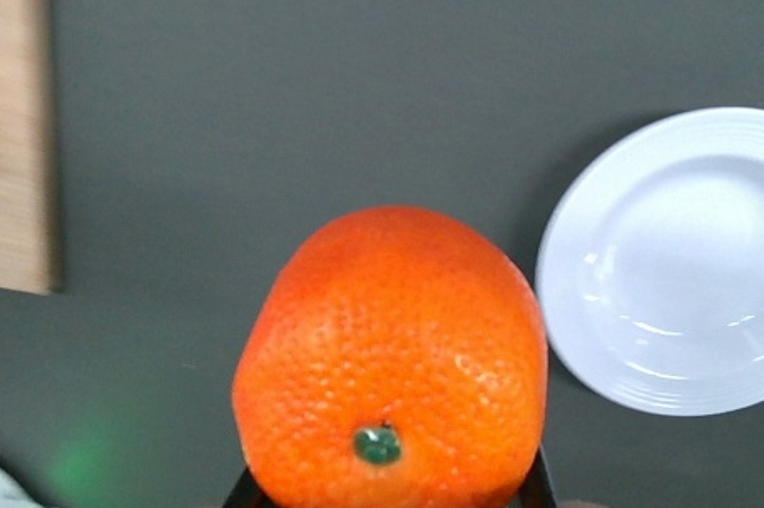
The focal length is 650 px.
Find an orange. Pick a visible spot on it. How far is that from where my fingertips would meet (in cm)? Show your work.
Where the fingertips would meet: at (402, 499), depth ≈ 16.4 cm
Orange: at (392, 376), depth ≈ 12.0 cm
Ahead = object depth - fingertip depth = 12.0 - 16.4 = -4.4 cm
Right of the fingertips ≈ 0.1 cm
Down from the fingertips ≈ -4.0 cm
Straight-line distance = √(ahead² + right² + down²) = √((-4.4)² + 0.1² + (-4.0)²) = 5.9 cm
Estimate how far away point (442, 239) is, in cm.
14.7
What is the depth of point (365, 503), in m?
0.123
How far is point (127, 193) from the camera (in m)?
0.446
